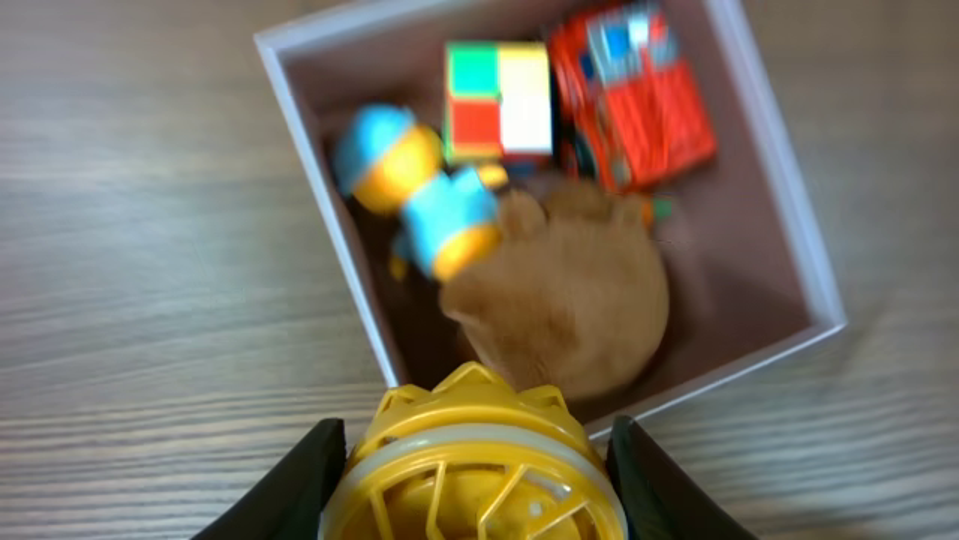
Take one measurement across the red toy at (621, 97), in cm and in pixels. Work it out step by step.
Physical size ≈ 6.8 cm
Endpoints: (563, 118), (691, 73)
Size in the image = √((691 − 563)² + (118 − 73)²) = 136 px
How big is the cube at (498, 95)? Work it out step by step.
Physical size ≈ 5.7 cm
Endpoints: (498, 42), (498, 158)
Size in the image = 158 − 42 = 116 px
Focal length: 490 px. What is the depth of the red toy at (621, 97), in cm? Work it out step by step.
Depth = focal length × physical size ÷ size in the image = 490 × 6.8 ÷ 136 = 24.5 cm
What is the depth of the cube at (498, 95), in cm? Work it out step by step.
Depth = focal length × physical size ÷ size in the image = 490 × 5.7 ÷ 116 = 24.1 cm
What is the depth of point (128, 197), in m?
0.265
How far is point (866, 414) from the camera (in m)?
0.313
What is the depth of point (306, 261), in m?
0.275
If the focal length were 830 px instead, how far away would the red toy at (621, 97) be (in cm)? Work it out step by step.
Depth = focal length × physical size ÷ size in the image = 830 × 6.8 ÷ 136 = 41.5 cm
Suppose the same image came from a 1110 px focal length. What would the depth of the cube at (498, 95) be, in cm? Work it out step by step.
Depth = focal length × physical size ÷ size in the image = 1110 × 5.7 ÷ 116 = 54.5 cm
